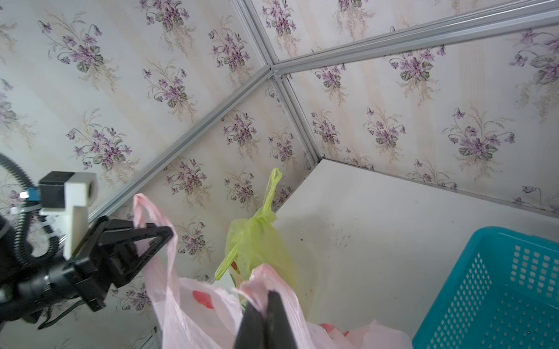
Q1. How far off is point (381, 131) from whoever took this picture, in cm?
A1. 73.1 centimeters

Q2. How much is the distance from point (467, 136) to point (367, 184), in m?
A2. 0.280 meters

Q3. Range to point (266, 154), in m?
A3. 0.911 meters

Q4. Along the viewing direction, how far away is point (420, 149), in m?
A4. 0.682 meters

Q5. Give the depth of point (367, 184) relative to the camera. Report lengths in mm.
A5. 795 millimeters

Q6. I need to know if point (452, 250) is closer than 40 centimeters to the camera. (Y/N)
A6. N

